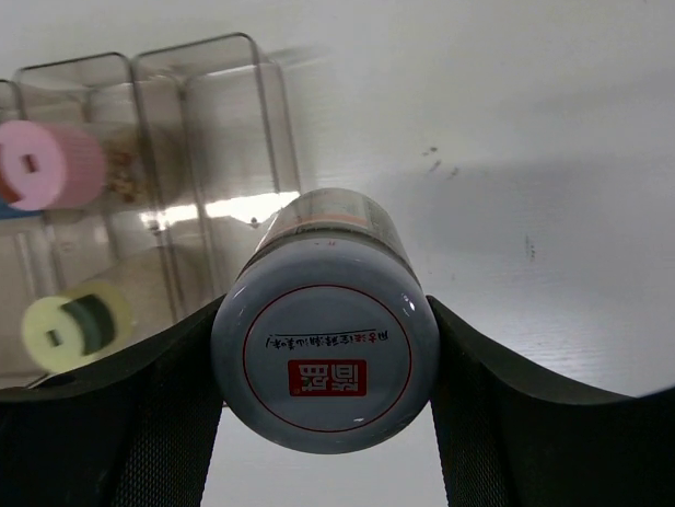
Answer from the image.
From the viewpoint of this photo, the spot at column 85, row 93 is 0.324 meters away.
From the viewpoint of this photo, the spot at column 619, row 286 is 0.297 meters away.
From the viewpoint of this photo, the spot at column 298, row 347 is 0.110 meters away.
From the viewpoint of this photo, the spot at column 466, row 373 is 0.090 meters away.
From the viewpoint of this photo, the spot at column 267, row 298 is 0.105 meters away.
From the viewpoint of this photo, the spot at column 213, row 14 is 0.302 meters away.
